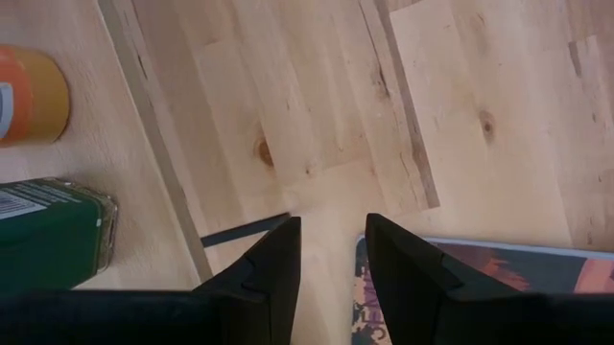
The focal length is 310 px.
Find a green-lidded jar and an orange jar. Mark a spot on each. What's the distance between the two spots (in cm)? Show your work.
Green-lidded jar: pixel (59, 216), depth ~ 12.7 cm
Orange jar: pixel (35, 105), depth ~ 13.6 cm
Difference across the image ~ 5.1 cm
Depth difference = 13.6 - 12.7 = 0.9 cm
Straight-line distance = sqrt(difference across the image**2 + depth difference**2) = sqrt(5.1**2 + 0.9**2) = 5.2 cm
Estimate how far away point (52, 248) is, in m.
0.12
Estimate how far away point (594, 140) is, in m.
0.23
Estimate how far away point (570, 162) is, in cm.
24.0
